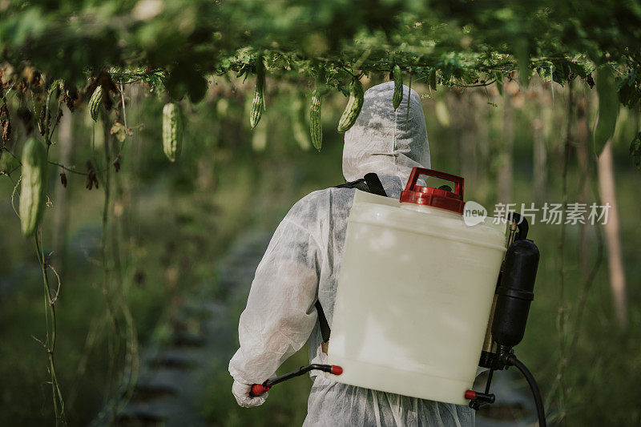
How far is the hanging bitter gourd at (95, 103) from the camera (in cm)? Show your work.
Opposite edges: (100, 85), (92, 120)
True span ~ 8.0 cm
Apparent span = sqrt((100 - 92)**2 + (120 - 85)**2) = 36 px
Focal length ~ 2320 px
Depth = focal length * true span / apparent span = 2320 * 8.0 / 36 = 515.6 cm
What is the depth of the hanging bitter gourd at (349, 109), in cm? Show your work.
Opposite edges: (358, 78), (342, 133)
True span ~ 12.6 cm
Apparent span = sqrt((358 - 342)**2 + (133 - 78)**2) = 57 px
Depth = focal length * true span / apparent span = 2320 * 12.6 / 57 = 512.8 cm
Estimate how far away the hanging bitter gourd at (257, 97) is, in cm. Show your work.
Opposite edges: (262, 57), (254, 129)
True span ~ 16.5 cm
Apparent span = sqrt((262 - 254)**2 + (129 - 57)**2) = 72 px
Depth = focal length * true span / apparent span = 2320 * 16.5 / 72 = 531.7 cm
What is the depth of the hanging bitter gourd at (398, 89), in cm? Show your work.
Opposite edges: (397, 65), (396, 109)
True span ~ 9.8 cm
Apparent span = sqrt((397 - 396)**2 + (109 - 65)**2) = 44 px
Depth = focal length * true span / apparent span = 2320 * 9.8 / 44 = 516.7 cm
